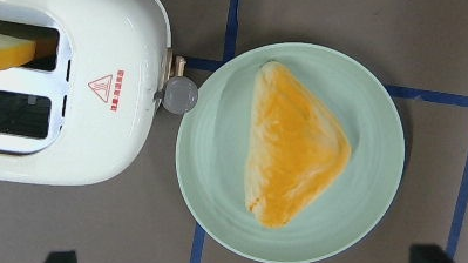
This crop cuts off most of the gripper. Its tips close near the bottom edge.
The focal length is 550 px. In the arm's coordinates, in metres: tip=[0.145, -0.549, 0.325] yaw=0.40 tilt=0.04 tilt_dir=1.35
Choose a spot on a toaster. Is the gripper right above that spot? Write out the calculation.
Toaster: pixel (65, 120)
Where the gripper would land: (206, 101)
Error right in the image: about -0.088 m
Error up in the image: about 0.012 m, ignoring height (the point only appears below the landing spot because of the viewpoint)
Image right, in the arm's axes = (cos(yaw), sin(yaw)) = (cos(0.40), sin(0.40)) = (0.921, 0.389)
Image up, in the arm's axes = (-sin(yaw), cos(yaw)) = (-0.389, 0.921)
Move = error right * image right + error up * image up = -0.088 * (0.921, 0.389) + 0.012 * (-0.389, 0.921) = (-0.086, -0.023) m
New position = tip + move = (0.145, -0.549) + (-0.086, -0.023) = (0.059, -0.572) m
Distance to move = sqrt((-0.086)^2 + (-0.023)^2) = 0.089 m
Lined up (within 0.02 m)? 0.089 >= 0.02, so no
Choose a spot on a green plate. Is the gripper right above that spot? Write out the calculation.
Green plate: pixel (214, 132)
Where the gripper would land: (206, 101)
Error right in the image: about 0.007 m
Error up in the image: about -0.029 m
Image right, in the arm's axes = (cos(yaw), sin(yaw)) = (cos(0.40), sin(0.40)) = (0.921, 0.389)
Image up, in the arm's axes = (-sin(yaw), cos(yaw)) = (-0.389, 0.921)
Move = error right * image right + error up * image up = 0.007 * (0.921, 0.389) + (-0.029) * (-0.389, 0.921) = (0.018, -0.024) m
New position = tip + move = (0.145, -0.549) + (0.018, -0.024) = (0.163, -0.573) m
Distance to move = sqrt(0.018^2 + (-0.024)^2) = 0.030 m
Lined up (within 0.02 m)? 0.030 >= 0.02, so no
